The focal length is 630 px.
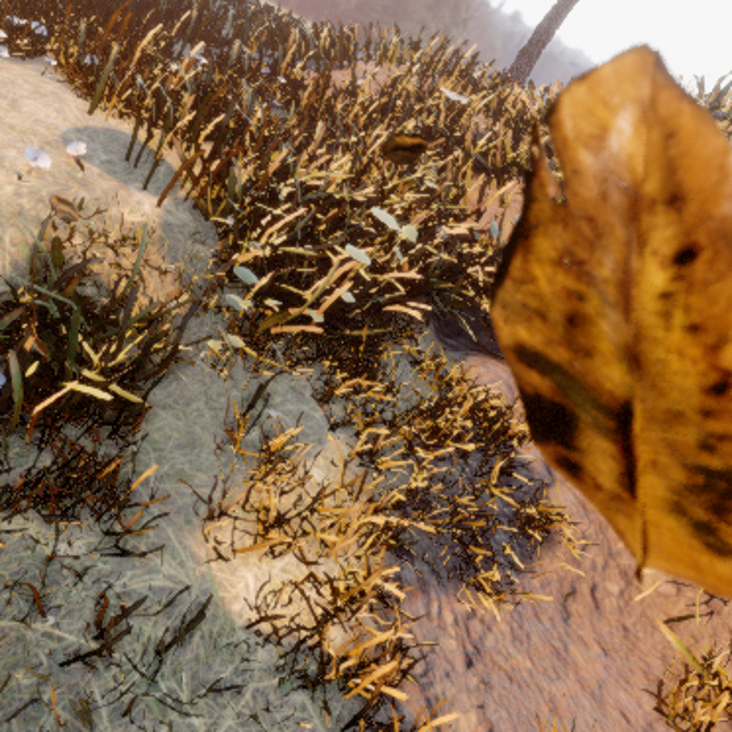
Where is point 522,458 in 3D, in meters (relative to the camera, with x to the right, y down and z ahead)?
(1.81, 1.03, 7.89)

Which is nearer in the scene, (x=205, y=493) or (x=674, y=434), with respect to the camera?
(x=674, y=434)

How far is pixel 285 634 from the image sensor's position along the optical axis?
13.3 ft

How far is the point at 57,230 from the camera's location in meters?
5.58

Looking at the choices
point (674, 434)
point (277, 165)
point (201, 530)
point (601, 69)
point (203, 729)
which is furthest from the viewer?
point (277, 165)

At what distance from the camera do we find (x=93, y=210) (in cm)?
607

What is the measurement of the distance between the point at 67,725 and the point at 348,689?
1717mm

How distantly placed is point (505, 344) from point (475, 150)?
1243cm

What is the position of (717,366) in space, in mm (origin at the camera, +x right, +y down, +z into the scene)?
(169, -3, 332)

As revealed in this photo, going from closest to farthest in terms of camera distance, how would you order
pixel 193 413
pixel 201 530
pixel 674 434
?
pixel 674 434 < pixel 201 530 < pixel 193 413

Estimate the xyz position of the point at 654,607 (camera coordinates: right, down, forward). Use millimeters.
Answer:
(2968, 2467, 7369)

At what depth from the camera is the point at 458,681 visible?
18.3 ft

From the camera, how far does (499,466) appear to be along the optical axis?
22.4 ft

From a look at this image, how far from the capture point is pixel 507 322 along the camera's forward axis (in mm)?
426

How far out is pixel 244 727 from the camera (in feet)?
12.4

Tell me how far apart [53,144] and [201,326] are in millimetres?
2761

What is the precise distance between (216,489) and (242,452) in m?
0.43

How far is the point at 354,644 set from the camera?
181 inches

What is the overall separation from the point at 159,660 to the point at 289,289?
13.6ft

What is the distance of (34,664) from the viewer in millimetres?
3422

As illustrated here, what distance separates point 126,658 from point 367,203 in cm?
692

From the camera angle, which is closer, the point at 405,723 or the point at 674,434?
the point at 674,434

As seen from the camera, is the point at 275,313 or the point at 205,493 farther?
the point at 275,313
